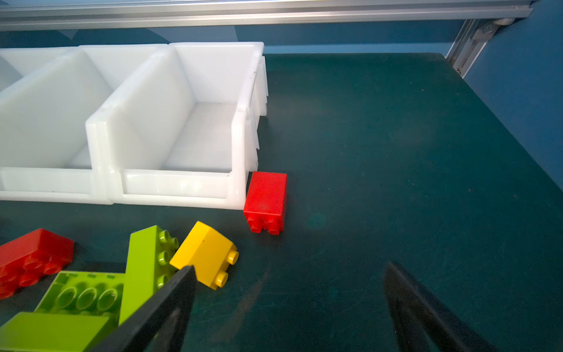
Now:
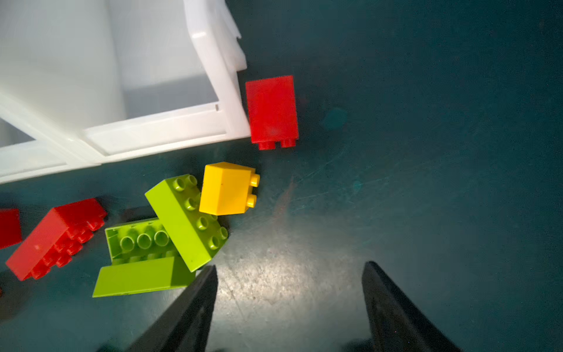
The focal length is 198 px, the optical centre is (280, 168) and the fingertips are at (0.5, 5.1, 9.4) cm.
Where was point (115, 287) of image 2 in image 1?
[15, 341]
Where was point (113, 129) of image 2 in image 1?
[146, 173]
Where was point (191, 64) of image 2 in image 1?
[220, 161]
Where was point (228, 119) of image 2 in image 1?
[232, 185]
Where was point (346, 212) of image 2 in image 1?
[319, 324]
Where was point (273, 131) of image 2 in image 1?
[263, 206]
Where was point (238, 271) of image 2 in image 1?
out of view
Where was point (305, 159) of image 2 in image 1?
[285, 251]
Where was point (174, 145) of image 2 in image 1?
[180, 200]
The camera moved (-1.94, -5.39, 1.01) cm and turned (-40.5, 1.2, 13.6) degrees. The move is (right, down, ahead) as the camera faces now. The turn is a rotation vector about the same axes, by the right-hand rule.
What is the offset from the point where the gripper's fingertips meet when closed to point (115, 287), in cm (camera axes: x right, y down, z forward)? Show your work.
Same point in image 1: (15, 341)
Lens distortion: small
With the camera's turn undone = (15, 341) rotated by (40.5, -1.2, -13.6) degrees = (108, 210)
Parallax in y = 210 - 287 = -77 px
Pixels from centre = 210 - 168 = 42 px
Depth = (focal length · move down - pixels from centre · move ahead) / parallax = (198 · (-5.39) - 42 · 1.01) / (-77) = (-1067.22 - 42.42) / (-77) = -1109.64 / (-77) = 14.4 cm
Right of the camera ≈ -12.1 cm
Down from the camera ≈ 8.1 cm
From the fingertips = (right, down, depth) - fingertips = (-12.1, 8.1, 14.4) - (0.5, 5.1, 9.4) = (-12.6, 3.0, 5.0) cm
Between the fingers? no
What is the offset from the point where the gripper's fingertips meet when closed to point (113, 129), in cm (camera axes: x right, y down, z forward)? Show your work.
Same point in image 1: (146, 173)
Lens distortion: small
With the camera's turn undone = (146, 173) rotated by (40.5, -1.2, -13.6) degrees = (98, 54)
Parallax in y = 54 - 129 = -75 px
Pixels from centre = 54 - 168 = -114 px
Depth = (focal length · move down - pixels from centre · move ahead) / parallax = (198 · (-5.39) - (-114) · 1.01) / (-75) = (-1067.22 - (-115.14)) / (-75) = -952.08 / (-75) = 12.7 cm
Right of the camera = (x - centre x) · depth / focal length = (113 - 280) · 12.7 / 198 = -10.7 cm
Down from the camera = (y - centre y) · depth / focal length = (129 - 168) · 12.7 / 198 = -2.5 cm
From the fingertips = (right, down, depth) - fingertips = (-10.7, -2.5, 12.7) - (0.5, 5.1, 9.4) = (-11.2, -7.6, 3.3) cm
Between the fingers? no
